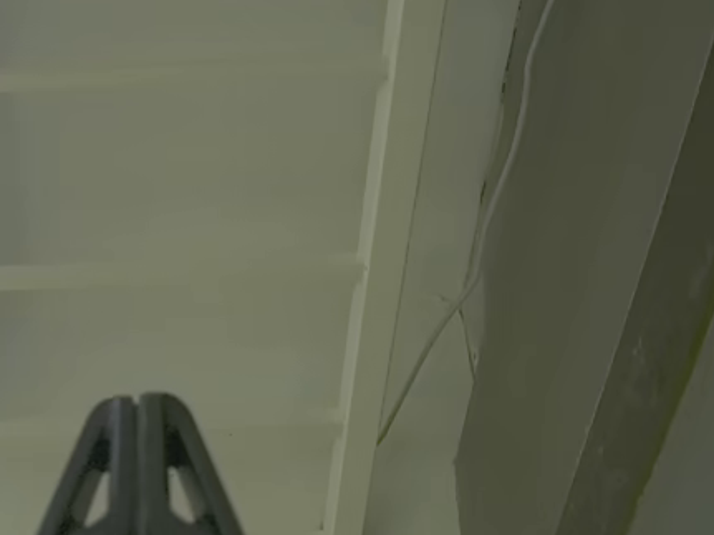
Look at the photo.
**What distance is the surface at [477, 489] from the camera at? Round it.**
108 cm

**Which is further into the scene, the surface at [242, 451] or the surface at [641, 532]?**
the surface at [242, 451]

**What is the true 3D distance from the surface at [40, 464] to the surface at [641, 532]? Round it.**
70 cm

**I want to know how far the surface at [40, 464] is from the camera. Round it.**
101 cm

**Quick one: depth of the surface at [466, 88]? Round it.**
100 cm

